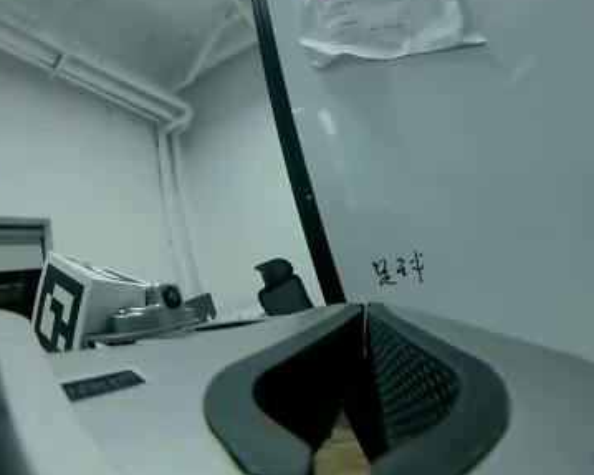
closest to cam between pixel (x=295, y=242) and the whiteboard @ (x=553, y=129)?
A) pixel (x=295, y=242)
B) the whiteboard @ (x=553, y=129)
B) the whiteboard @ (x=553, y=129)
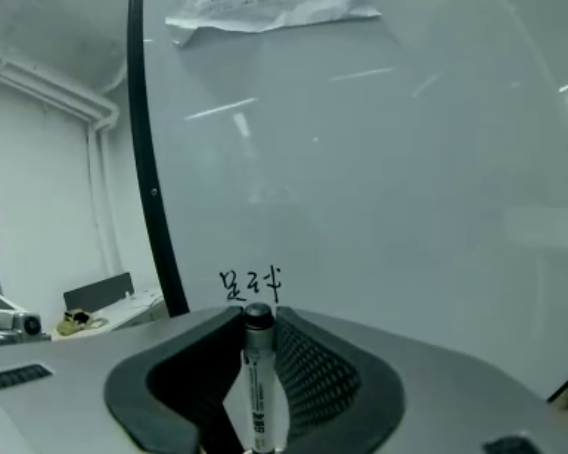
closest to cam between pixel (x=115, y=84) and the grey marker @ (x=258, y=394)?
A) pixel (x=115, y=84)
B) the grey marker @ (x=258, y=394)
B) the grey marker @ (x=258, y=394)
